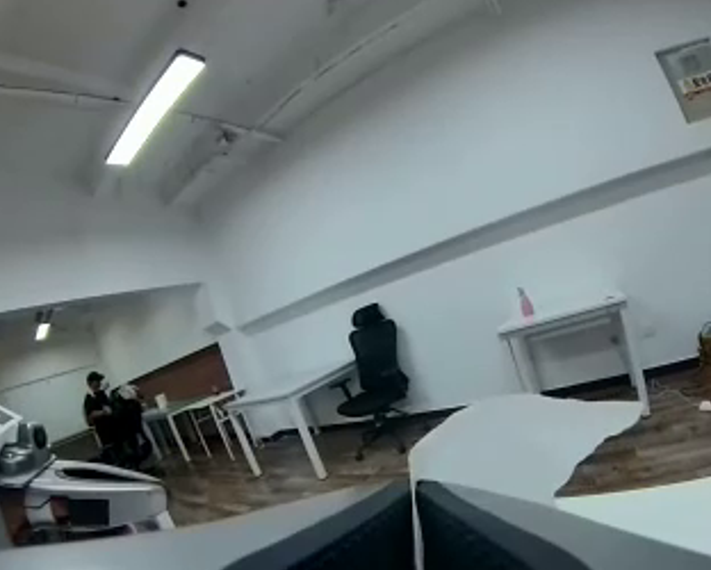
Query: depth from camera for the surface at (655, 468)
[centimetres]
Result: 95.9 centimetres, roughly.
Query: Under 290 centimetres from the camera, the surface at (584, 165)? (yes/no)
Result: Yes.
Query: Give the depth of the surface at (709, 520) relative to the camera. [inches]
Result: It's roughly 6.8 inches from the lens.
